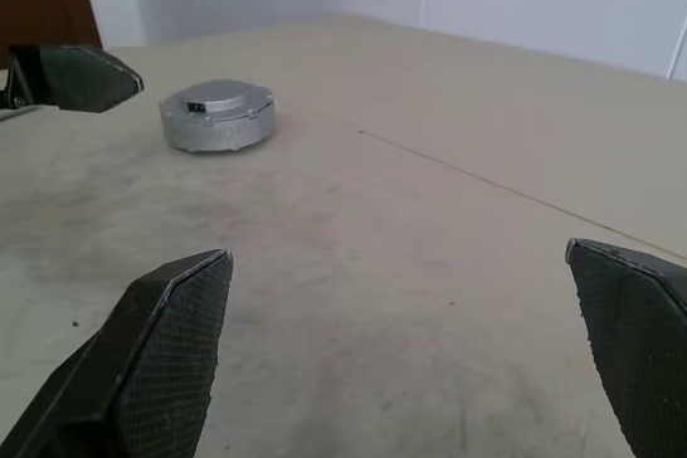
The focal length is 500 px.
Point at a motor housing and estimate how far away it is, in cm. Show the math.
Location: (218, 117)
Opposite edges: (163, 121), (274, 110)
Size in pixels = √((274 - 163)² + (121 - 110)²) = 112 px
True size ≈ 8.9 cm
Distance = focal length × true size / size in pixels = 500 × 8.9 / 112 = 39.7 cm
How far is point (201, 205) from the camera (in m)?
0.34
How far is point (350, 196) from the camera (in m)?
0.34
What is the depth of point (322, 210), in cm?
32.9
